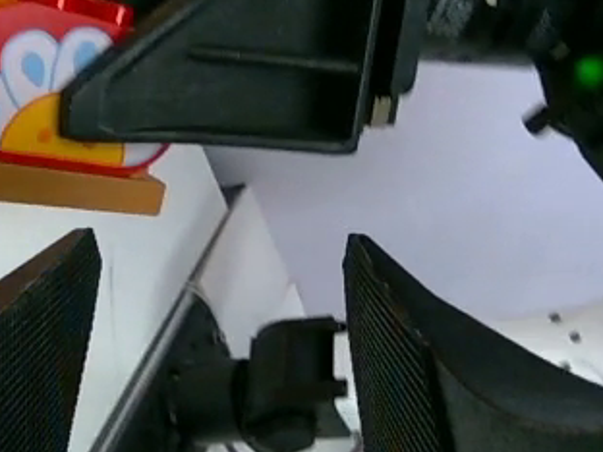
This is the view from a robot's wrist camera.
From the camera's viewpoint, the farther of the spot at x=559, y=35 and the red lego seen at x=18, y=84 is the spot at x=559, y=35.
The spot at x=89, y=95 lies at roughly 17.2 cm from the camera.
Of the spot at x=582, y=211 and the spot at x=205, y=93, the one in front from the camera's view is the spot at x=205, y=93.
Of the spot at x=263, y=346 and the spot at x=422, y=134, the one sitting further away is the spot at x=422, y=134.
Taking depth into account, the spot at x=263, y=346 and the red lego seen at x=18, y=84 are 40.8 cm apart.
